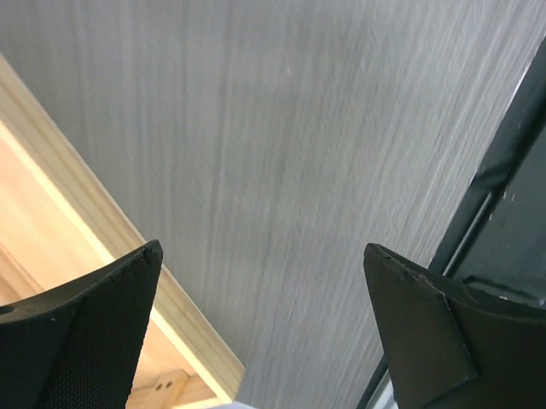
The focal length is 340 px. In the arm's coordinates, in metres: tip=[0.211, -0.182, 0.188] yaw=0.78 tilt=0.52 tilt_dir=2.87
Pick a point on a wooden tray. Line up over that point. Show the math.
Wooden tray: at (51, 256)
Where the gripper would land: (320, 148)
Offset right in the image ≈ -0.355 m
Offset up in the image ≈ -0.176 m
Image right, in the arm's axes = (cos(yaw), sin(yaw)) = (cos(0.78), sin(0.78)) = (0.711, 0.703)
Image up, in the arm's axes = (-sin(yaw), cos(yaw)) = (-0.703, 0.711)
Move = offset right * image right + offset up * image up = -0.355 * (0.711, 0.703) + (-0.176) * (-0.703, 0.711) = (-0.129, -0.375) m
Target = tip + move = (0.211, -0.182) + (-0.129, -0.375) = (0.082, -0.557) m
Distance to move = sqrt((-0.129)^2 + (-0.375)^2) = 0.397 m
Lined up before moving (within 0.02 m)? 0.397 >= 0.02, so no
